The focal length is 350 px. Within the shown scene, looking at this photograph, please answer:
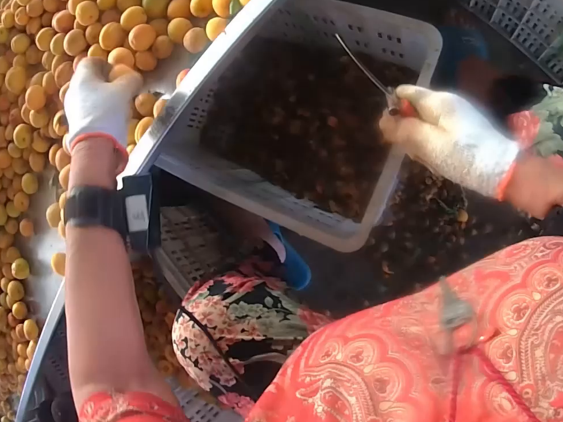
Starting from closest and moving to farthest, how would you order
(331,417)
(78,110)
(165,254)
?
(331,417) → (78,110) → (165,254)

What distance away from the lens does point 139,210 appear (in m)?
0.303

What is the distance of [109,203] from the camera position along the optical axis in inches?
11.76

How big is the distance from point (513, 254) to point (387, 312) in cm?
10.9

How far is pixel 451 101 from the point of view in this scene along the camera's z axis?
255mm

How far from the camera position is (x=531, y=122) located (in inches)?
12.60

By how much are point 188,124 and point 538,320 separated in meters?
0.811

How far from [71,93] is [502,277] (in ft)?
1.395

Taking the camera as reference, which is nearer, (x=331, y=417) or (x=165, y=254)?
(x=331, y=417)

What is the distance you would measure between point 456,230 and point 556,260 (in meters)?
0.528

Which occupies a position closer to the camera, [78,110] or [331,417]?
[331,417]

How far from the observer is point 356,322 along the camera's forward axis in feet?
0.874

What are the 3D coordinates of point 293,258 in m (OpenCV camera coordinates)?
(0.026, 0.109, 0.811)

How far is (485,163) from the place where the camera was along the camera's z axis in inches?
9.36

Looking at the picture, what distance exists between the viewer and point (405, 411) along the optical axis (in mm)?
172

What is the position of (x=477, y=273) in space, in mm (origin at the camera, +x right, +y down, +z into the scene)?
(142, 49, 228)

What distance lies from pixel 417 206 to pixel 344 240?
0.289 m

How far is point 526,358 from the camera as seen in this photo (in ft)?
0.499

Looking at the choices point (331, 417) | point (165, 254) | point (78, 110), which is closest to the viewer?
point (331, 417)

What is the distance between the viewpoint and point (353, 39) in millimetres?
609

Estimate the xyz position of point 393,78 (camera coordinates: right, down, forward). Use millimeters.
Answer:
(210, -253, 615)

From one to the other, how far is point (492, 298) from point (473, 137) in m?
0.125

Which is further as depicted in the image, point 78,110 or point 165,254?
point 165,254
